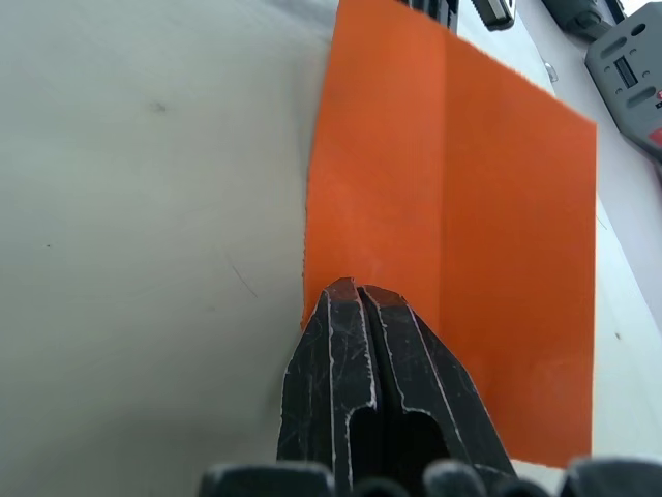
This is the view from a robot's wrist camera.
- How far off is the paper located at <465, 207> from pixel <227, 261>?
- Approximately 7.8 centimeters.
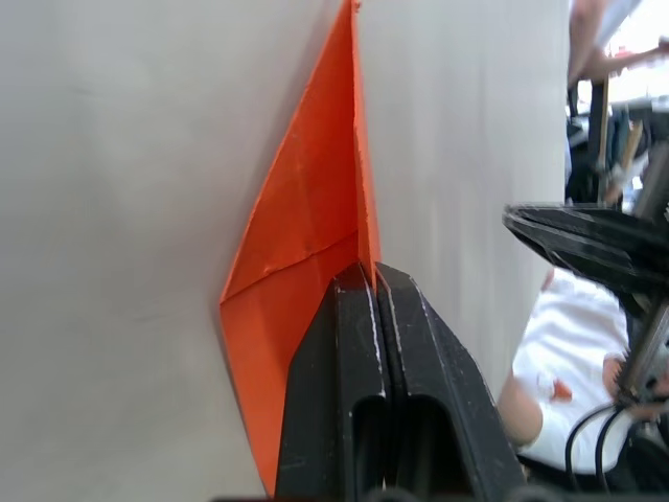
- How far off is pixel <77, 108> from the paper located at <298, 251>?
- Approximately 6.2 centimeters.
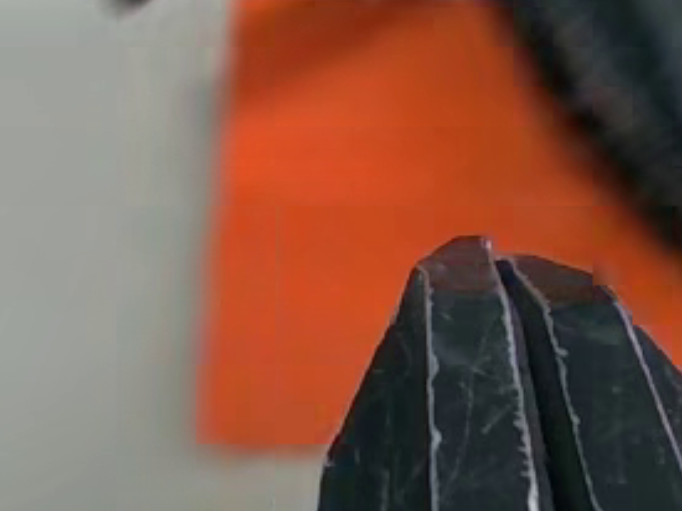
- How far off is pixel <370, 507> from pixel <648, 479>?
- Approximately 1.8 centimeters.
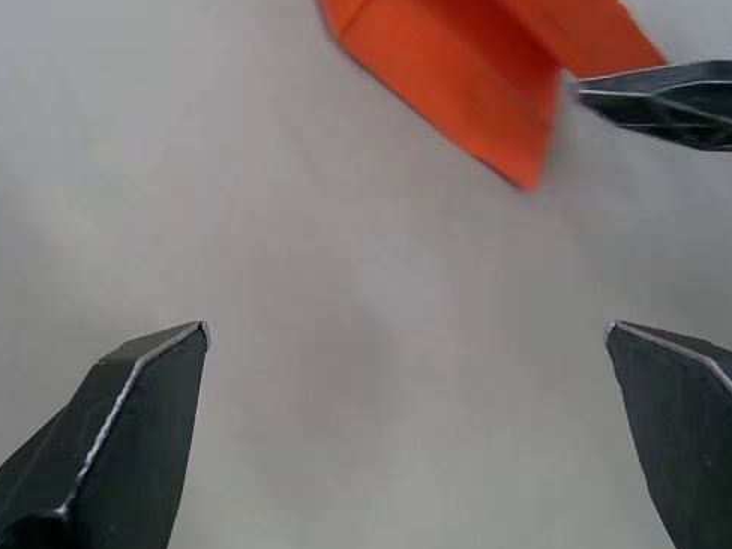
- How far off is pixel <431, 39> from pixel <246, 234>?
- Approximately 10.0 centimeters.
